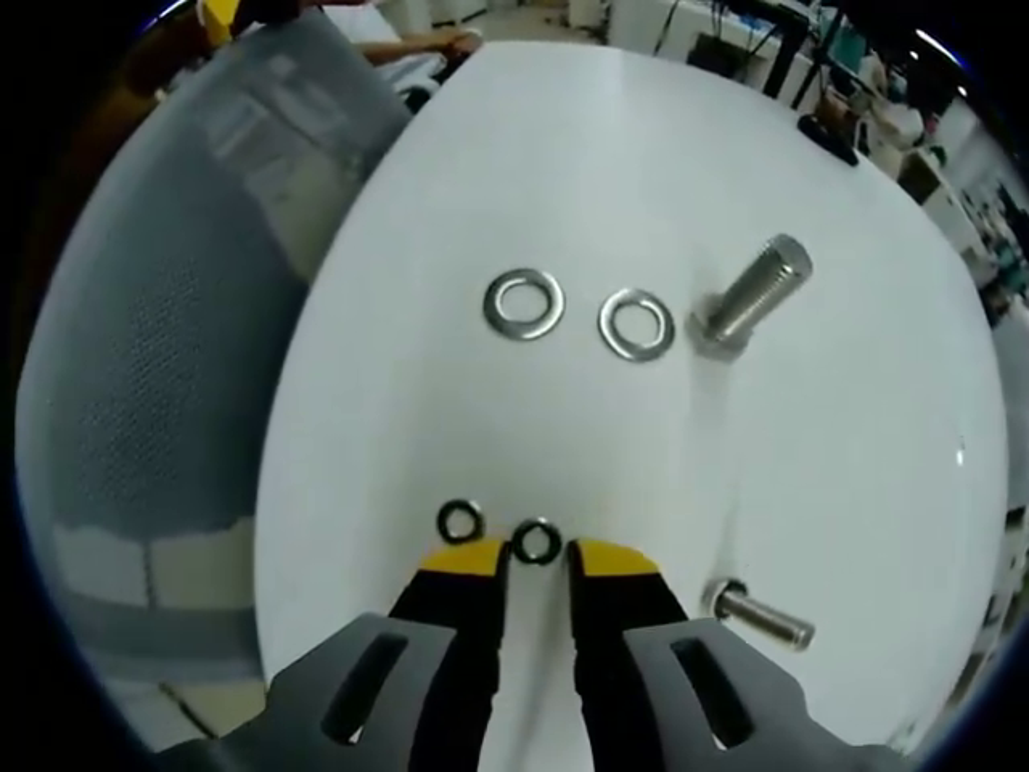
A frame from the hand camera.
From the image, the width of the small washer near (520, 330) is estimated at 1.4 inches.
